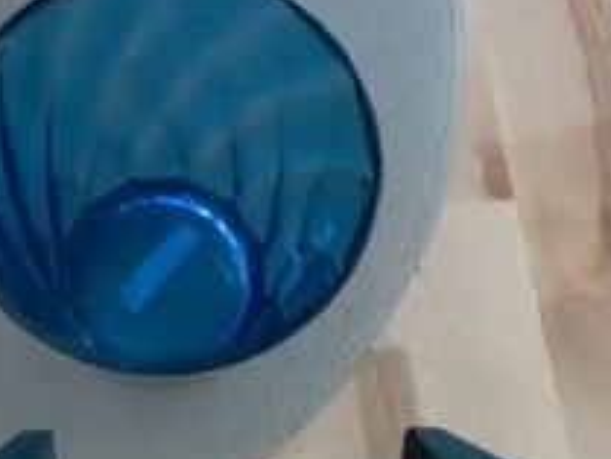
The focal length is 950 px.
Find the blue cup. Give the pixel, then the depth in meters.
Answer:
[162, 162], 0.293 meters

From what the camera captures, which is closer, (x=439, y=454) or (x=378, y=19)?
(x=439, y=454)

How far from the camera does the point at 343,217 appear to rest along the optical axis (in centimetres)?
20.6

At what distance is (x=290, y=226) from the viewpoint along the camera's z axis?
0.261m

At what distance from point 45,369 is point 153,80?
9.8 cm

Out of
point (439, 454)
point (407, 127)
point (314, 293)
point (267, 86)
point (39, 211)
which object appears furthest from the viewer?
point (407, 127)

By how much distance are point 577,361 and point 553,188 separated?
57mm

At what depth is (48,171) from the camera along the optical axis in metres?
0.250

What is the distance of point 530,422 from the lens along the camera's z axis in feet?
0.999

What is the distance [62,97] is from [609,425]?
0.195m

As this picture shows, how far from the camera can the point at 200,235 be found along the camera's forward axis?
0.987 ft

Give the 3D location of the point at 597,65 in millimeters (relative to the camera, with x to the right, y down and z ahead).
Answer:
(97, -54, 345)

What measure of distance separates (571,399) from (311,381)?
0.082 m

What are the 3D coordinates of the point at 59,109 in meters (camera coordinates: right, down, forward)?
(-0.061, -0.030, 0.234)

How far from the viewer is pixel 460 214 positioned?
32.2cm

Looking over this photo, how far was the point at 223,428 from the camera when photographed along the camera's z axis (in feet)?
0.946

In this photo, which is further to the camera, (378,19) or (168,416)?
(378,19)

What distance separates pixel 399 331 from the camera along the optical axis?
30.7 cm
